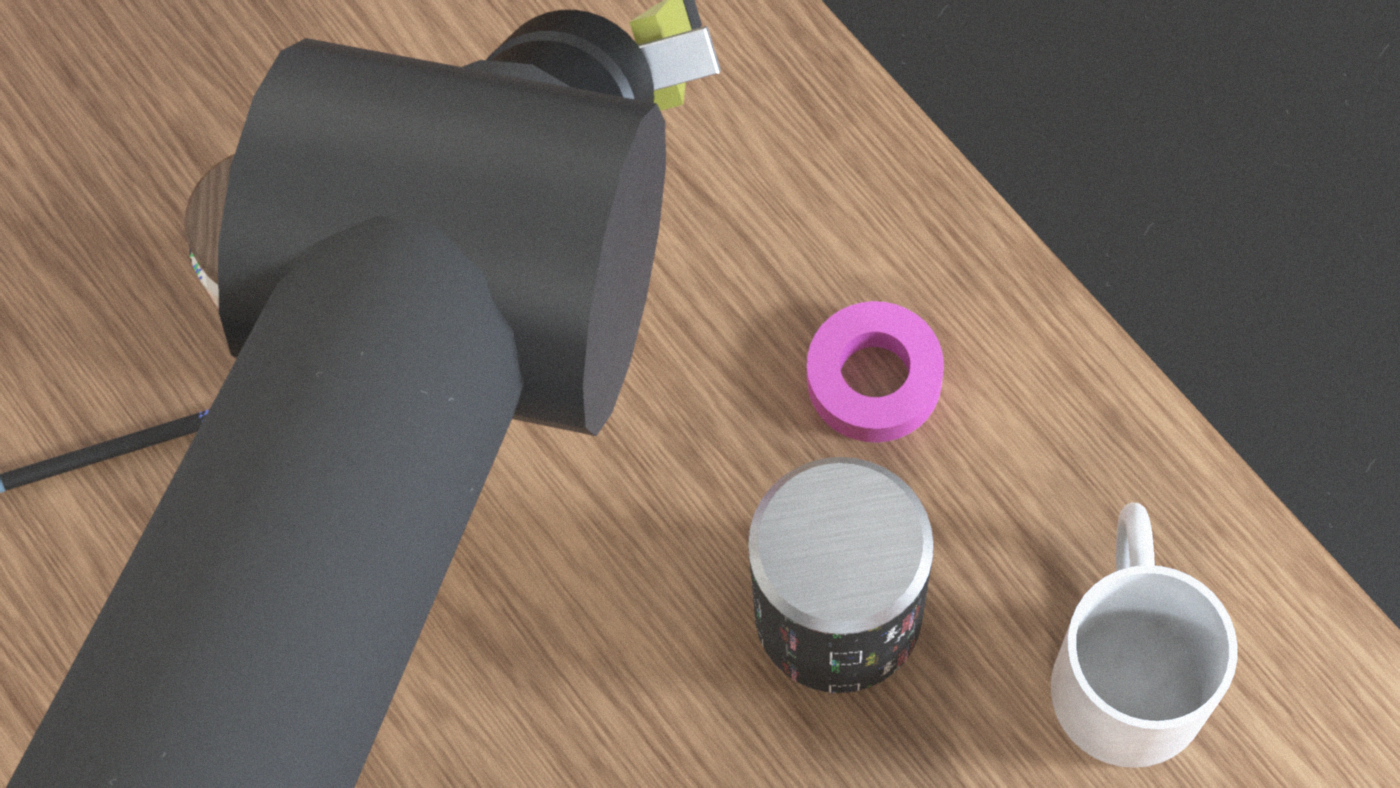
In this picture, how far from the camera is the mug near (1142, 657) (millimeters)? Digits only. 1041
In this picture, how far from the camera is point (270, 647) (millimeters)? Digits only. 578
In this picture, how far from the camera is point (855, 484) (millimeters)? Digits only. 963
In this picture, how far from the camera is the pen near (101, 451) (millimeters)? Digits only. 1092
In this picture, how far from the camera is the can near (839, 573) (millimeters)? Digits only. 950
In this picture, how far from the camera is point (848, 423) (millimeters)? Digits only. 1070
